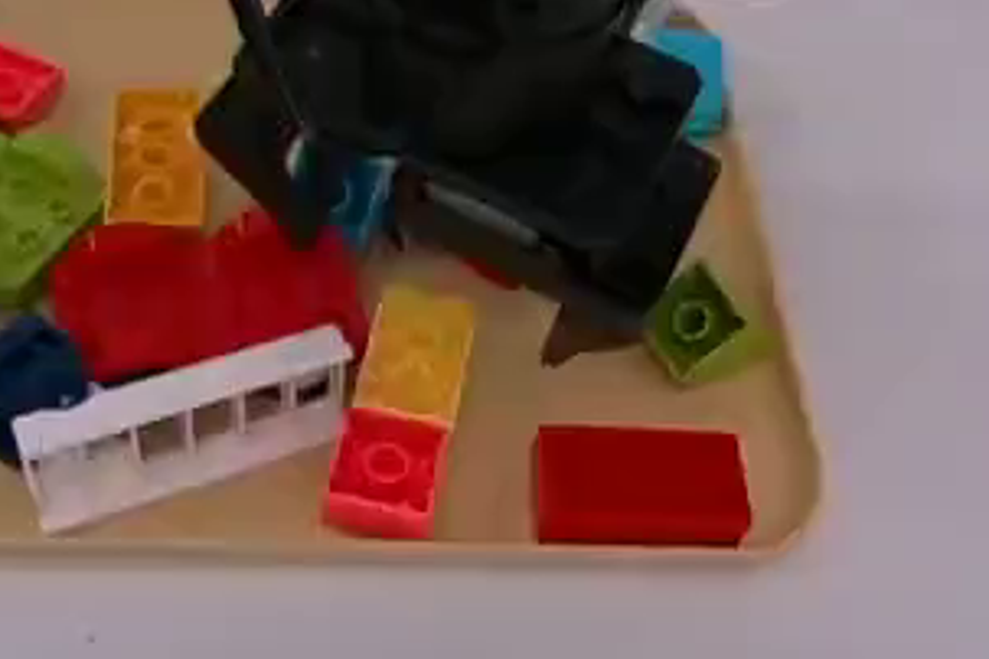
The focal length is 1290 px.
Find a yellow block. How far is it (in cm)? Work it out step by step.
Pixel: (416, 353)
Edge pixels: (369, 343), (464, 364)
Size in the image = sqrt((464 - 369)^2 + (364 - 343)^2) = 97 px
Actual size: about 3.1 cm
Depth = focal length * actual size / size in the image = 1290 * 3.1 / 97 = 41.2 cm
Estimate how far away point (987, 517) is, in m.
0.432
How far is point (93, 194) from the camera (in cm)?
43.0
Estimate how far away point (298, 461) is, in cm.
40.3
